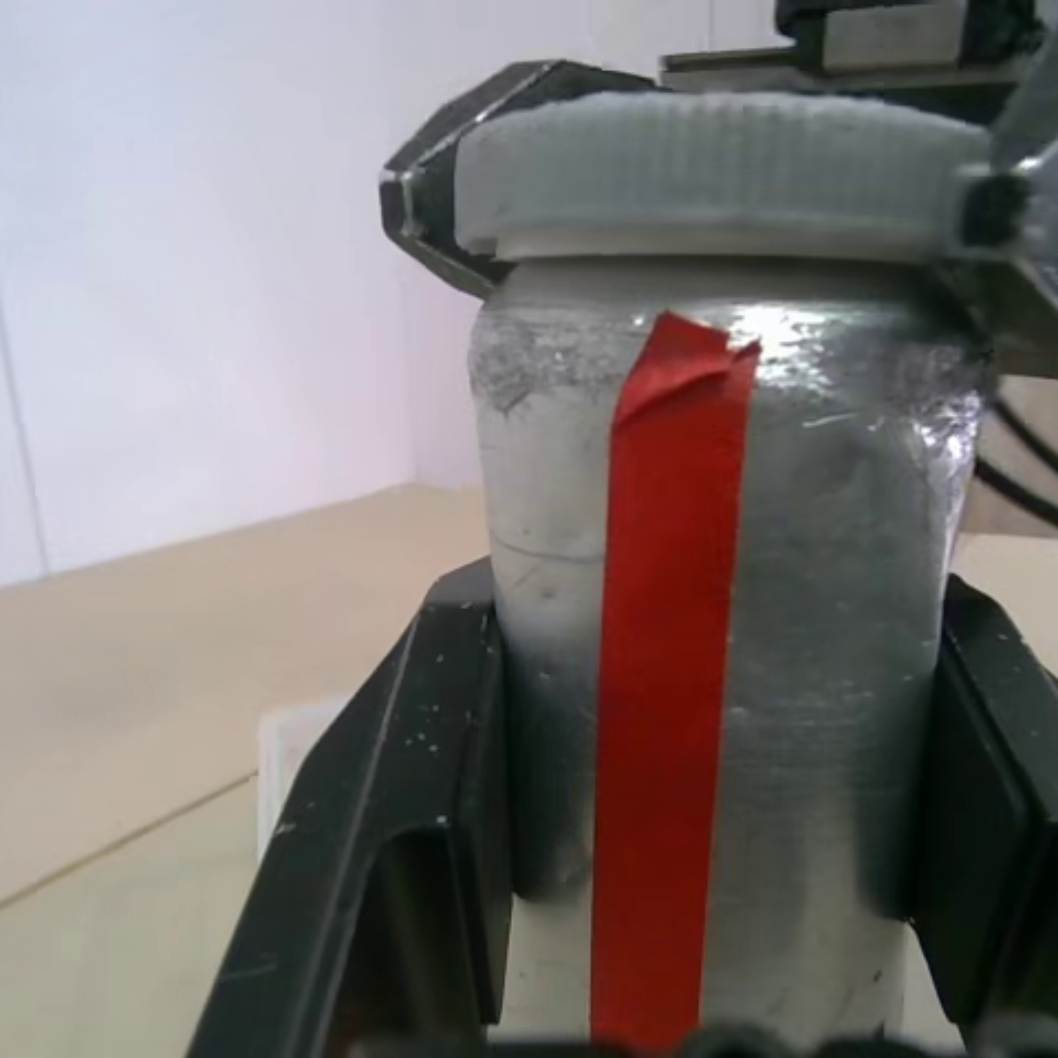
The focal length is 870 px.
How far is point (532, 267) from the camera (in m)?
0.067
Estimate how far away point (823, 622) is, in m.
0.065
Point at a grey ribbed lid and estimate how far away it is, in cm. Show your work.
Pixel: (657, 170)
Edges: (457, 176), (951, 176)
Apparent span = 951 - 457 = 494 px
True span ~ 3.6 cm
Depth = focal length * true span / apparent span = 870 * 3.6 / 494 = 6.3 cm
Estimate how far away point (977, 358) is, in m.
0.064
